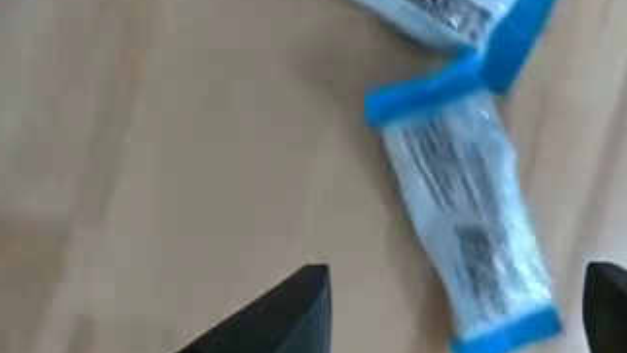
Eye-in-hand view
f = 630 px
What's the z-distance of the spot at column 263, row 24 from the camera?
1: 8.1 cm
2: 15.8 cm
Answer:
2: 15.8 cm
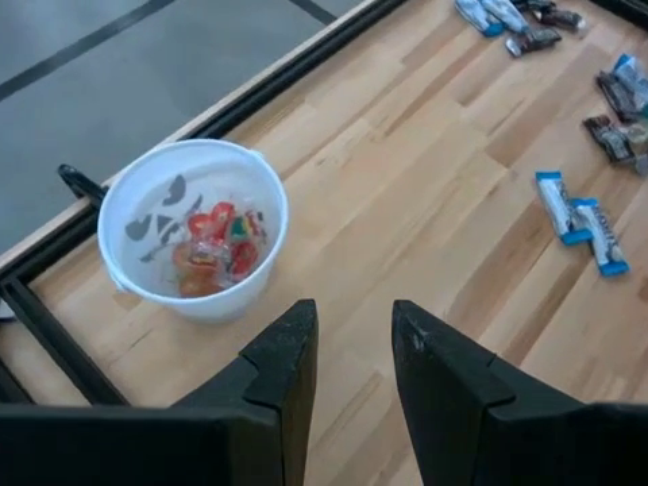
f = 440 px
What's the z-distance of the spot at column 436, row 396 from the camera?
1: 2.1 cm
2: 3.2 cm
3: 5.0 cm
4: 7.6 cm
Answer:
4: 7.6 cm
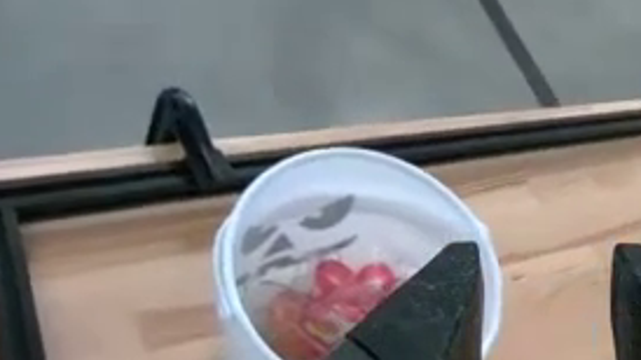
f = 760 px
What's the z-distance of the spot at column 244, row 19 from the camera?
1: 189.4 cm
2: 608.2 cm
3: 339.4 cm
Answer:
1: 189.4 cm
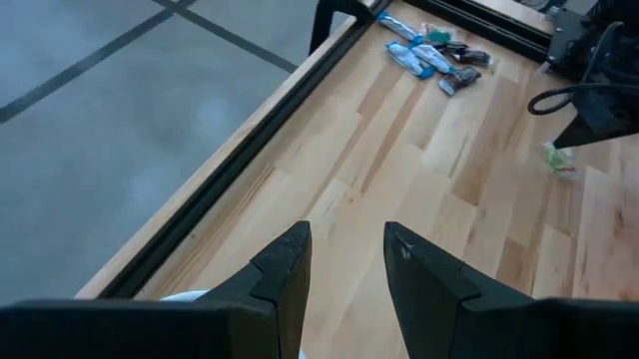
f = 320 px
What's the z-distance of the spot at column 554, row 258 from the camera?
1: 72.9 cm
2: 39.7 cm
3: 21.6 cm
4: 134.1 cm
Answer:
2: 39.7 cm
